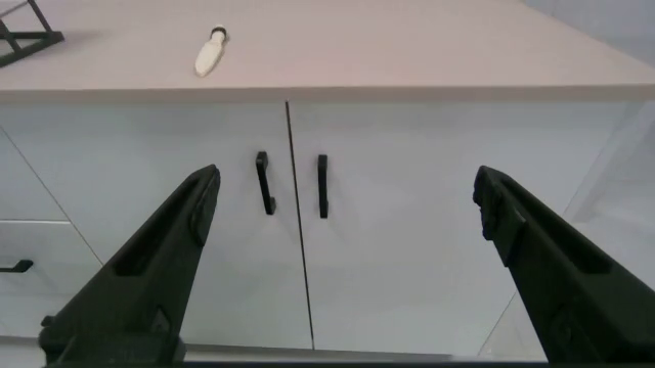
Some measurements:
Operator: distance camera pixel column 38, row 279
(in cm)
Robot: About 69.0 cm
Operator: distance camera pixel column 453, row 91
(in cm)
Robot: About 37.6 cm
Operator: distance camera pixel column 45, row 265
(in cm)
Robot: About 65.4 cm
